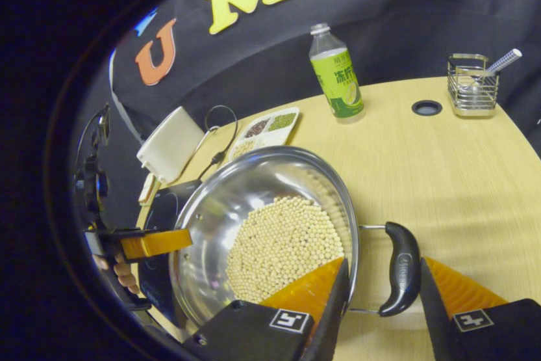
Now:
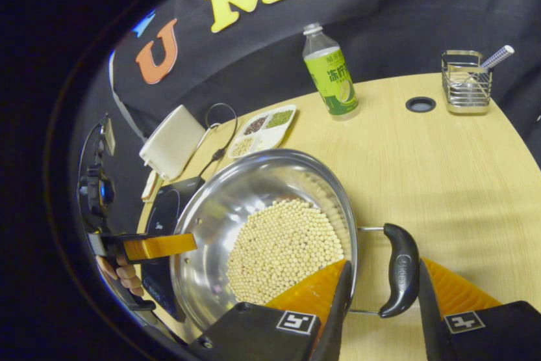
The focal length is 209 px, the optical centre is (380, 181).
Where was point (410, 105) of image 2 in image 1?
[416, 108]
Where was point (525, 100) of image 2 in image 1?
[526, 103]
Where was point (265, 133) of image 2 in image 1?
[267, 135]
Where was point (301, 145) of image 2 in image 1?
[304, 146]
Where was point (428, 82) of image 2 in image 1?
[434, 85]
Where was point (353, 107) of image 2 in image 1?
[359, 110]
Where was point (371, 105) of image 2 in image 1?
[376, 108]
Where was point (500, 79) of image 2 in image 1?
[503, 83]
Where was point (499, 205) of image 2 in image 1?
[509, 207]
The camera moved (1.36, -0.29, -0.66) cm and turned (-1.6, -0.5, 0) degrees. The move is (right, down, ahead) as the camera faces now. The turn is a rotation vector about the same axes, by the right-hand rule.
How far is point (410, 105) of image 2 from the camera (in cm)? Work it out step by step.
In image 1: (416, 108)
Lens distortion: too large to triangulate
Depth ~ 37.9 cm
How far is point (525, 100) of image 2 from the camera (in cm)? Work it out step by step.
In image 1: (526, 103)
Lens distortion: too large to triangulate
Depth ~ 62.4 cm
